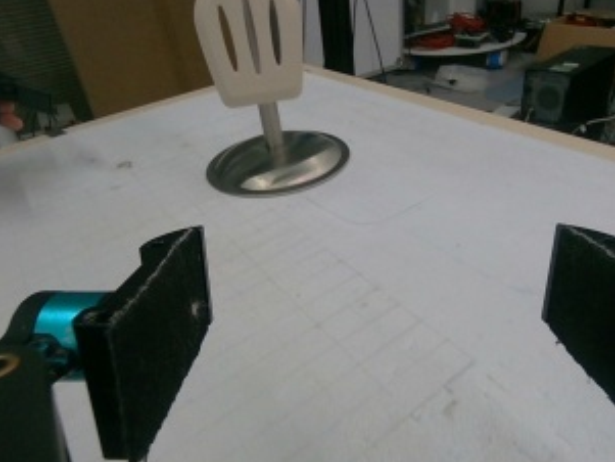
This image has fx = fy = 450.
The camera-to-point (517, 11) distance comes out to 3.088 metres.
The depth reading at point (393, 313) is 0.262 metres.
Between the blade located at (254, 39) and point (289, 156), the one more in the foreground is the blade located at (254, 39).
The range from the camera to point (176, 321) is 0.085 metres.
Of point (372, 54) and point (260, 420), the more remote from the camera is point (372, 54).
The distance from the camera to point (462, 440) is 0.192 metres.
